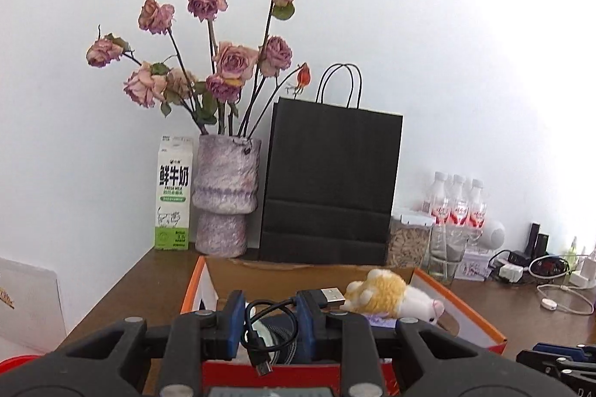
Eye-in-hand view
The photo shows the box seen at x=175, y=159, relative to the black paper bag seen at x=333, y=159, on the left.
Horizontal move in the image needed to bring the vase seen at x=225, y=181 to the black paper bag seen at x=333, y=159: right.
